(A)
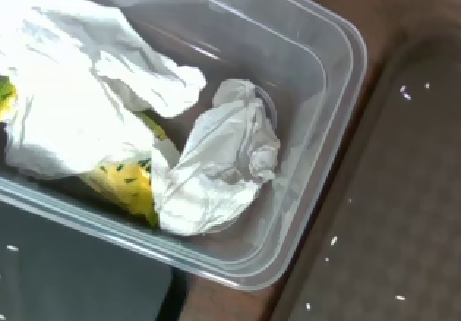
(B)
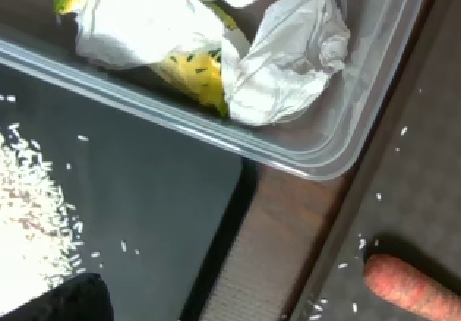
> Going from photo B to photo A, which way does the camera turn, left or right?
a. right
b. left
a
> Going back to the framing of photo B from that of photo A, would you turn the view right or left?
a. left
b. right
a
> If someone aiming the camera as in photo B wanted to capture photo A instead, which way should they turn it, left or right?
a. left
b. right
b
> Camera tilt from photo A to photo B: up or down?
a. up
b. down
b
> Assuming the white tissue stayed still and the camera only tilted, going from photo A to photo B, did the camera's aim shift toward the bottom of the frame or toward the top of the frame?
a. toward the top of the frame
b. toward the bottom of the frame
b
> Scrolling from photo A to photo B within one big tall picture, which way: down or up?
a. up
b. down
b
